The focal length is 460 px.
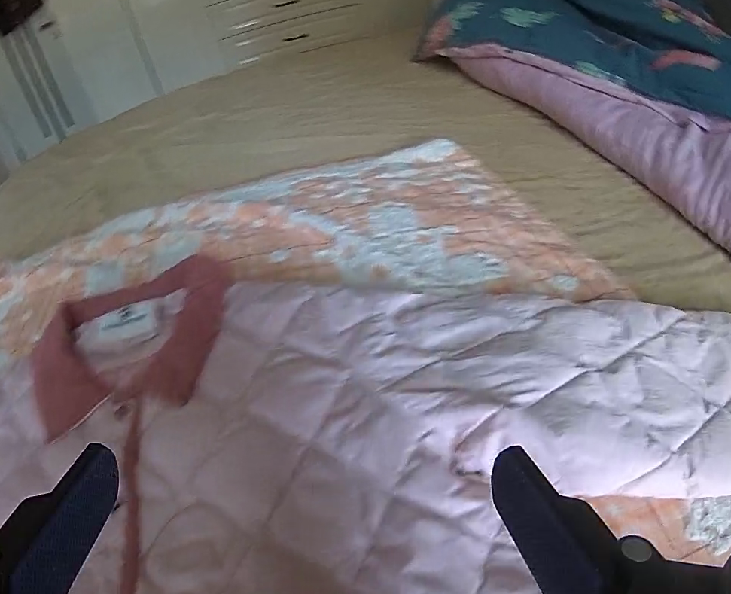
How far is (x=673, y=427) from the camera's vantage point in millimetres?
246

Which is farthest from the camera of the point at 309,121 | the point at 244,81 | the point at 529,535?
the point at 244,81

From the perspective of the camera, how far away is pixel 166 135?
1.000m

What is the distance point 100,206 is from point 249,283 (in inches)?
20.37

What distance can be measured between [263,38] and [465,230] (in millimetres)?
2210

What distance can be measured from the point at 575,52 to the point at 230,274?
0.660 metres

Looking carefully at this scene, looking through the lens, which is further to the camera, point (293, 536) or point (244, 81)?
point (244, 81)

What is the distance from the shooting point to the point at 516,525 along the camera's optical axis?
0.093 m

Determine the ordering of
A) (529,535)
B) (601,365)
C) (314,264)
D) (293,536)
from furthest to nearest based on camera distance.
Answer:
(314,264)
(601,365)
(293,536)
(529,535)

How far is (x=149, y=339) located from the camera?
0.413 meters

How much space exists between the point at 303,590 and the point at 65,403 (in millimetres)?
286

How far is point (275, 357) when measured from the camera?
1.203ft

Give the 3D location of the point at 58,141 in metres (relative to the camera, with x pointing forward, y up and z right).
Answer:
(2.546, 1.124, -2.071)

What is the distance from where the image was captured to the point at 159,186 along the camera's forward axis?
0.760 meters

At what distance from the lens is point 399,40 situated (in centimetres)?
137.9

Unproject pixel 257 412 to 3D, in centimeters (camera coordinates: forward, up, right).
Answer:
(33.0, -8.6, -7.9)

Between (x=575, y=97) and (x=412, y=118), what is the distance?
0.298 m

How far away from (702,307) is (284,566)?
1.393 feet

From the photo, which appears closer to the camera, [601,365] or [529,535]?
[529,535]

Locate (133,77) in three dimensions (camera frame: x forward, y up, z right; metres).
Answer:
(2.063, 1.210, -1.204)

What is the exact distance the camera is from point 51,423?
0.344m

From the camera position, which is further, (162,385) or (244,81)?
(244,81)

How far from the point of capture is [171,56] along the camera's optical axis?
81.21 inches
